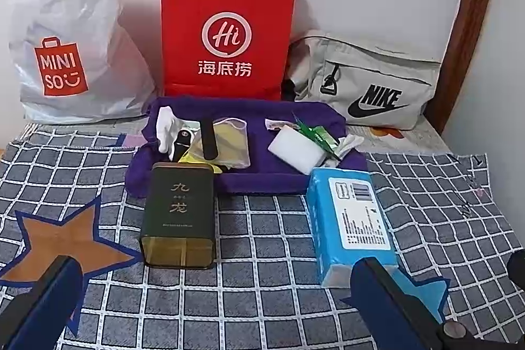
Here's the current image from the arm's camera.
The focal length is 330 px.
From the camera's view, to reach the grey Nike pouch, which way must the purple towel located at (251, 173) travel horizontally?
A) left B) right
B)
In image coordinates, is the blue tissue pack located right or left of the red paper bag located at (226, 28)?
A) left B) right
B)
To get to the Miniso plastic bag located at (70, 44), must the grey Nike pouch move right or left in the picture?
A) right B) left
B)
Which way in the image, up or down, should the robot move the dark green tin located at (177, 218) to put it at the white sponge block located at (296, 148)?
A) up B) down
A)
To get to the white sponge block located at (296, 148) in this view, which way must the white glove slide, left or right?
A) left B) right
B)
